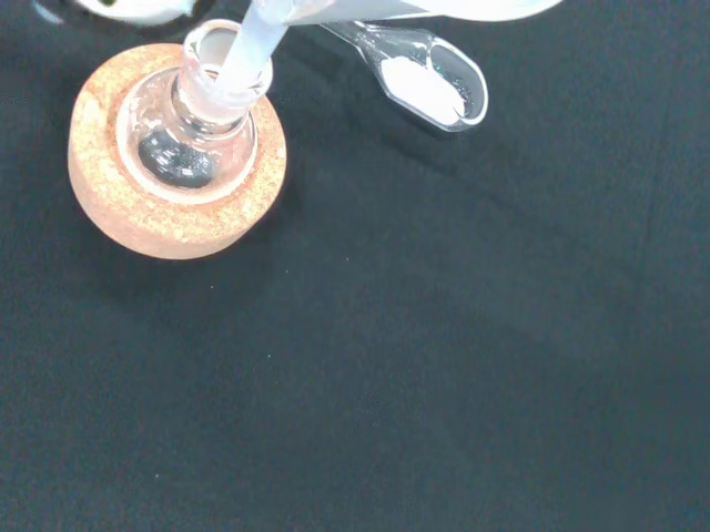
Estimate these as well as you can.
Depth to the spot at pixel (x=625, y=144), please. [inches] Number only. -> 15.7
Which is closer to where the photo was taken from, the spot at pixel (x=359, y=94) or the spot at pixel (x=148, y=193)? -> spot at pixel (x=148, y=193)
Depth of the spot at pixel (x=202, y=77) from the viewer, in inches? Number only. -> 8.0
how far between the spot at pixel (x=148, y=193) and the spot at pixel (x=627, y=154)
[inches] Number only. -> 11.0
